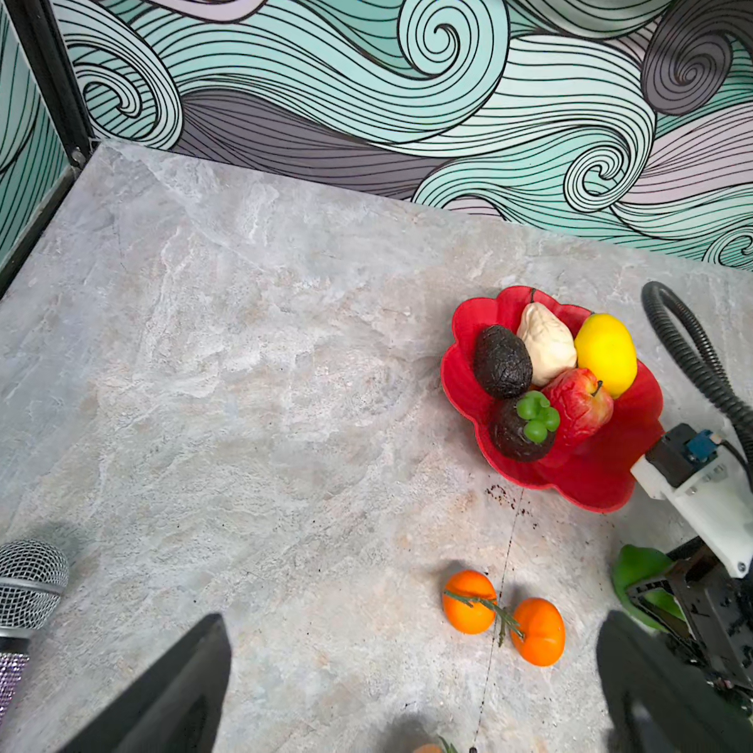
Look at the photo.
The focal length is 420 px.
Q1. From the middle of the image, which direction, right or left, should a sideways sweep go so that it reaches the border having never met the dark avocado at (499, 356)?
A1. left

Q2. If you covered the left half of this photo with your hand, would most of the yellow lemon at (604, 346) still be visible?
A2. yes

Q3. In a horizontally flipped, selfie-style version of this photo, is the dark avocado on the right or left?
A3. left

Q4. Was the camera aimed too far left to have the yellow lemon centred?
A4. yes

